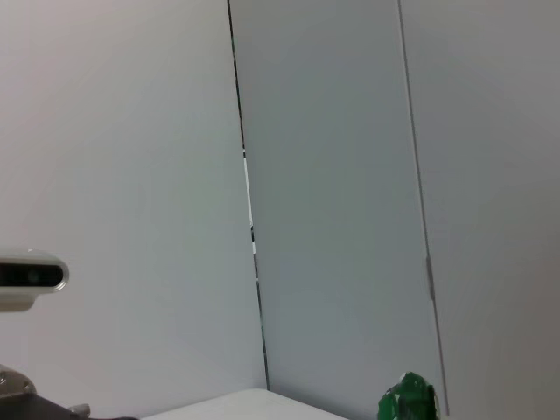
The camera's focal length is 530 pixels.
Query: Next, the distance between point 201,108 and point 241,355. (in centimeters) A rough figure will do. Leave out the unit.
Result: 42
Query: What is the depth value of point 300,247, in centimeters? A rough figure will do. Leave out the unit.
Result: 81
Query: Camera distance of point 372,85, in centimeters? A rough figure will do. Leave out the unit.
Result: 65
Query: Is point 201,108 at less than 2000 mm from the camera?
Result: yes
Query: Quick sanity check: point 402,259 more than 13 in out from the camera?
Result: yes
